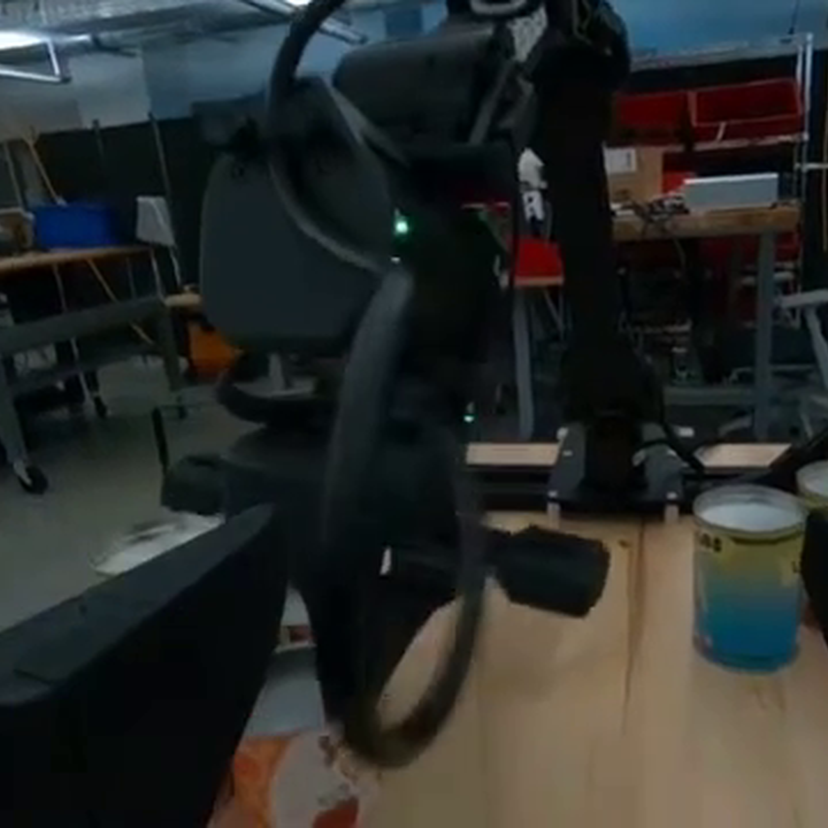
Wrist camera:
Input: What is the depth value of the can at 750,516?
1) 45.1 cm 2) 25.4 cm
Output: 1
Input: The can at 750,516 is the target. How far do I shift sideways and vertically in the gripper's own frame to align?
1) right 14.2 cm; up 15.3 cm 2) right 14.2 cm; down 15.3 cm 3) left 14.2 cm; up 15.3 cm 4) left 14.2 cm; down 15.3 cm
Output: 2
